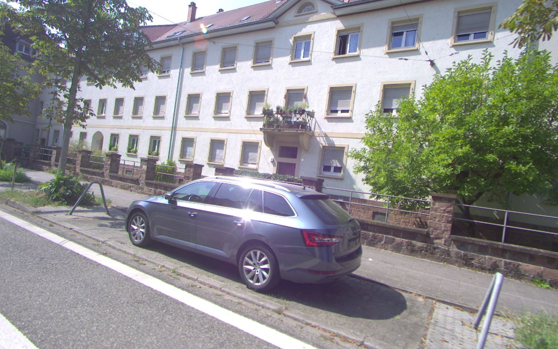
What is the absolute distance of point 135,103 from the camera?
975 inches

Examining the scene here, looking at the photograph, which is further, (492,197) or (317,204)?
(492,197)

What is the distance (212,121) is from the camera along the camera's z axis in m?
19.9

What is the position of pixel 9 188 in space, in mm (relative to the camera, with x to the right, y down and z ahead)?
(-9467, 482, 10608)

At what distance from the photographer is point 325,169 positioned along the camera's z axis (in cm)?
1563

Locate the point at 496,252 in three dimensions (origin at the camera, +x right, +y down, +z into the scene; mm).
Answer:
(4845, 1680, 6634)

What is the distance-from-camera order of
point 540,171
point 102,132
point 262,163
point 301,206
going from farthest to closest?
point 102,132, point 262,163, point 540,171, point 301,206

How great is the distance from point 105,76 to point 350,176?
431 inches

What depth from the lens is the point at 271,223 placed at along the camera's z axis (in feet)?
13.7

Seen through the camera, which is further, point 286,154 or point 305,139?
point 286,154

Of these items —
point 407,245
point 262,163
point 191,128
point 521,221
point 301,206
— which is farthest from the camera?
point 191,128

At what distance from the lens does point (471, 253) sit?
6843 millimetres

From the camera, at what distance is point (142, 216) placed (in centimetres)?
564

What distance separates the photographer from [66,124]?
9183mm

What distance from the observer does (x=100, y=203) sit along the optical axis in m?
9.56

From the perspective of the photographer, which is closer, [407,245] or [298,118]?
[407,245]

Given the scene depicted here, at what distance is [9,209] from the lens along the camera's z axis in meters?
7.75

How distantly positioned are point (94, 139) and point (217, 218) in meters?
28.3

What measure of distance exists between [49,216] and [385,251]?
835 cm

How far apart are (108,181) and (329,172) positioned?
10983 millimetres

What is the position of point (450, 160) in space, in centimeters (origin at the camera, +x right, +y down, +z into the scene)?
(497, -41, 870)

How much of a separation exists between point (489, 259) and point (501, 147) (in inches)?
122

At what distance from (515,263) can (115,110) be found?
28.5 m
